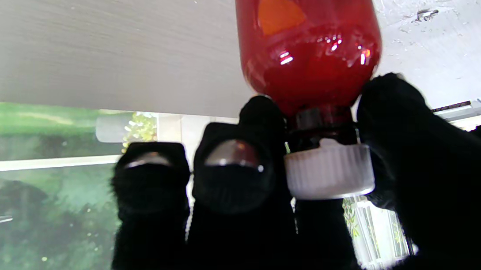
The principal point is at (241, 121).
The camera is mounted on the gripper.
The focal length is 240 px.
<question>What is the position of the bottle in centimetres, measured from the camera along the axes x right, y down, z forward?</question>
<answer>2.1, -2.6, 8.5</answer>
